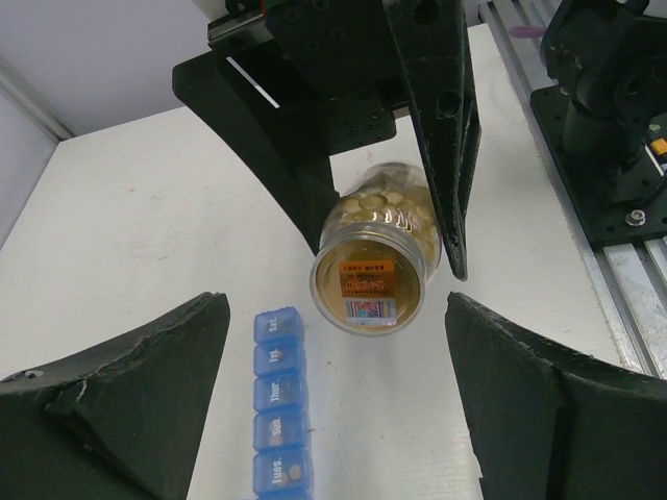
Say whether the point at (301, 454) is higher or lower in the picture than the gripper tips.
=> lower
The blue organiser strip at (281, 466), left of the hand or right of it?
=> left
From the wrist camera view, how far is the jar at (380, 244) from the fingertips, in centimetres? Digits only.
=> 3.0
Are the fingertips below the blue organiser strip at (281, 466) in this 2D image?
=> no
